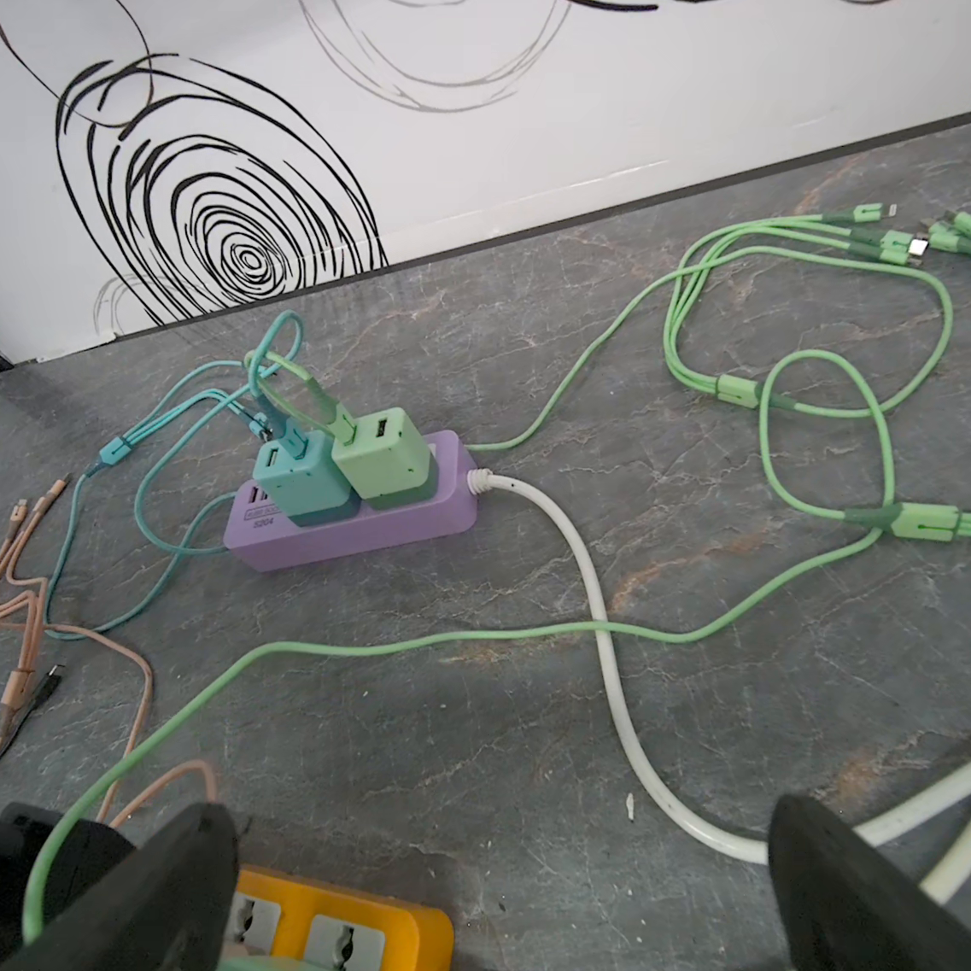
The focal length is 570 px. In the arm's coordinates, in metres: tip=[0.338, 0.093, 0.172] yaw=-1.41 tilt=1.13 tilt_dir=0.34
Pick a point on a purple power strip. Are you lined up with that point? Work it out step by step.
Purple power strip: pixel (355, 523)
Spot straight below the gripper: (645, 892)
Offset right in the image ~ -0.134 m
Offset up in the image ~ 0.168 m
Image right, in the arm's axes = (cos(yaw), sin(yaw)) = (cos(-1.41), sin(-1.41)) = (0.160, -0.987)
Image up, in the arm's axes = (-sin(yaw), cos(yaw)) = (0.987, 0.160)
Move = offset right * image right + offset up * image up = -0.134 * (0.160, -0.987) + 0.168 * (0.987, 0.160) = (0.144, 0.159) m
Target = tip + move = (0.338, 0.093) + (0.144, 0.159) = (0.482, 0.252) m
Length of the move = sqrt(0.144**2 + 0.159**2) = 0.215 m
Lined up (within 0.02 m)? 0.215 >= 0.02, so no
